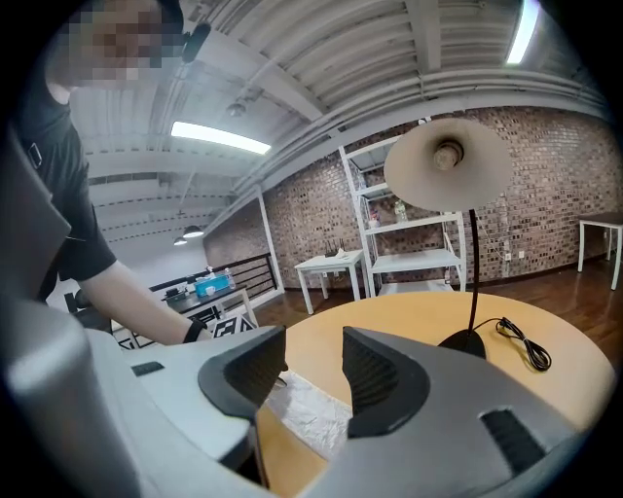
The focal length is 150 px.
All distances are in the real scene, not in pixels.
Measure the straight-line distance from pixel x=226, y=289 to pixel x=182, y=319.
Around 1.42 m, point to point.
How far into the scene is pixel x=377, y=327, counting from the camera?
About 0.43 m.
Pixel x=268, y=344 closer than pixel x=226, y=289?
Yes
How far is pixel x=182, y=319 from me, looking through this camera?
Depth: 0.22 m.
